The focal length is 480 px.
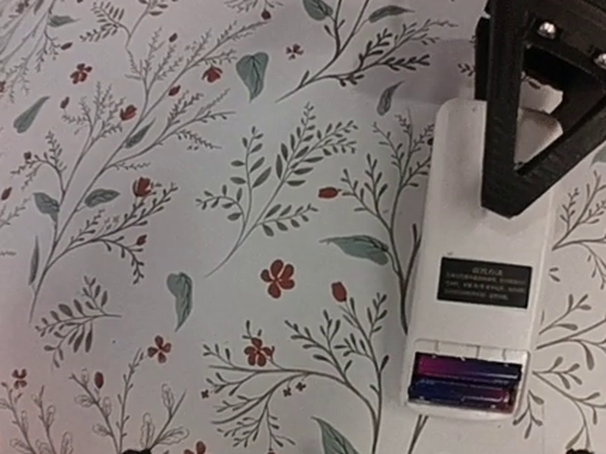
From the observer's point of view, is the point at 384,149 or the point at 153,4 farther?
the point at 153,4

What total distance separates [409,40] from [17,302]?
0.892ft

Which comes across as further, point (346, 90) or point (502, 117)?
point (346, 90)

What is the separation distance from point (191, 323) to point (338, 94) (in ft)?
0.461

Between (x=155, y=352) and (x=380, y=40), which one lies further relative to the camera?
(x=380, y=40)

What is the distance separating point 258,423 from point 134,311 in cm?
8.3

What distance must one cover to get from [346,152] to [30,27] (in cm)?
28.5

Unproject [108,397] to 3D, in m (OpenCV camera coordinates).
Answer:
(-0.099, 0.084, 0.217)

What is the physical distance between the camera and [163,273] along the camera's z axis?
23.4 centimetres

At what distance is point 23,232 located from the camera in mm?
257

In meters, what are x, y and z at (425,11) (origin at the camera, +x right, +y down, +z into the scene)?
(0.071, -0.131, 0.263)

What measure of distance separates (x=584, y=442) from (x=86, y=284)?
25.9 centimetres

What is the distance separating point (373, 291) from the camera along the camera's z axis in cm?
21.4

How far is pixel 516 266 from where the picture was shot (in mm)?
173

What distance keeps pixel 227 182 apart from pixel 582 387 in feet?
0.659

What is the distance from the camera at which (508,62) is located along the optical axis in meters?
0.133

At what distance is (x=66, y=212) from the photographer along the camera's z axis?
0.256m

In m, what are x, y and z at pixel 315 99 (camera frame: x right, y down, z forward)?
(0.006, -0.069, 0.253)

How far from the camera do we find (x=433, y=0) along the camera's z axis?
0.873 ft

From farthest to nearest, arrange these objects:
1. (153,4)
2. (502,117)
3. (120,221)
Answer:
1. (153,4)
2. (120,221)
3. (502,117)

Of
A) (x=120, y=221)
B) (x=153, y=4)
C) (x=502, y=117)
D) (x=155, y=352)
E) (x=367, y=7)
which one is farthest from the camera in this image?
(x=153, y=4)

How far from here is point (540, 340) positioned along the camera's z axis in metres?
0.194

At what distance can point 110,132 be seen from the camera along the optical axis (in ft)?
0.881
